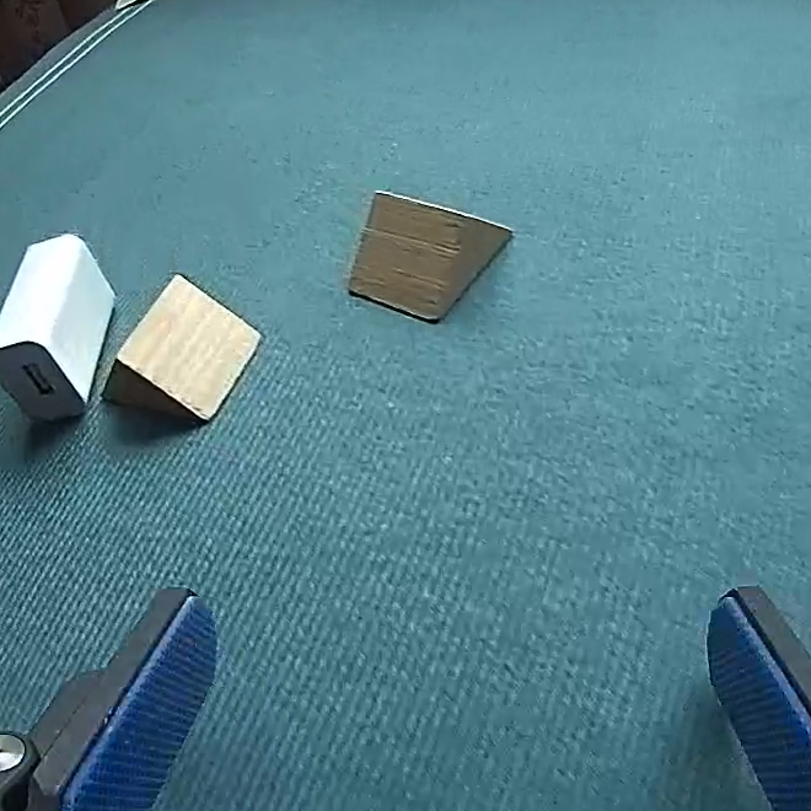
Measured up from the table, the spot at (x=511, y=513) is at 0.0 centimetres.
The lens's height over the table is 12.8 centimetres.
